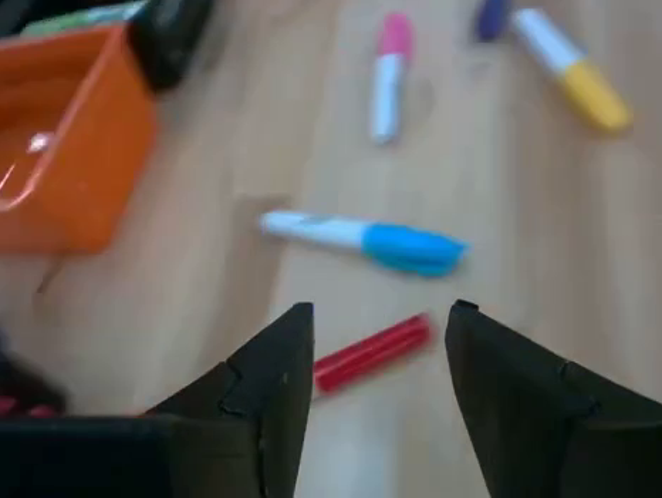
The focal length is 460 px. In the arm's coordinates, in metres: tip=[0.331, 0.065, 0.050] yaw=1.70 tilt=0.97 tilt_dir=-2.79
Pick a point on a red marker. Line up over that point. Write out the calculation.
Red marker: pixel (358, 360)
Going straight down, the gripper lands at: (425, 394)
Offset right in the picture ≈ -0.022 m
Offset up in the picture ≈ 0.013 m
Picture right, in the arm's axes = (cos(yaw), sin(yaw)) = (cos(1.70), sin(1.70)) = (-0.129, 0.992)
Picture up, in the arm's axes = (-sin(yaw), cos(yaw)) = (-0.992, -0.129)
Move = offset right × picture right + offset up × picture up = -0.022 × (-0.129, 0.992) + 0.013 × (-0.992, -0.129) = (-0.010, -0.024) m
New position = tip + move = (0.331, 0.065) + (-0.010, -0.024) = (0.321, 0.041) m
Length of the move = √((-0.010)² + (-0.024)²) = 0.026 m
Lined up before the move (within 0.02 m)? 0.026 ≥ 0.02, so no
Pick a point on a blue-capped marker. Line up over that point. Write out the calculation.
Blue-capped marker: pixel (409, 249)
Going straight down, the gripper lands at: (425, 394)
Offset right in the picture ≈ 0.002 m
Offset up in the picture ≈ 0.051 m
Picture right, in the arm's axes = (cos(yaw), sin(yaw)) = (cos(1.70), sin(1.70)) = (-0.129, 0.992)
Picture up, in the arm's axes = (-sin(yaw), cos(yaw)) = (-0.992, -0.129)
Move = offset right × picture right + offset up × picture up = 0.002 × (-0.129, 0.992) + 0.051 × (-0.992, -0.129) = (-0.051, -0.005) m
New position = tip + move = (0.331, 0.065) + (-0.051, -0.005) = (0.280, 0.060) m
Length of the move = √((-0.051)² + (-0.005)²) = 0.051 m
Lined up before the move (within 0.02 m)? 0.051 ≥ 0.02, so no
